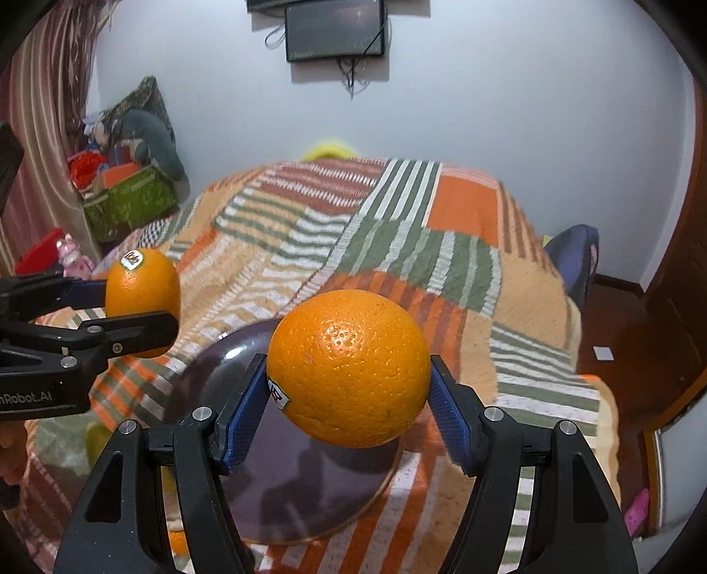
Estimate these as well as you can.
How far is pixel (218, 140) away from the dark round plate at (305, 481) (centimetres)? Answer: About 146.1 cm
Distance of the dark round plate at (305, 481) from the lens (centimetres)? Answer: About 15.0 cm
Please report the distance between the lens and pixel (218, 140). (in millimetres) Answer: About 1123 mm
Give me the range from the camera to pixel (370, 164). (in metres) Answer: About 0.484 m
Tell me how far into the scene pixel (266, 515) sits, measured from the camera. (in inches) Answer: About 5.0 in
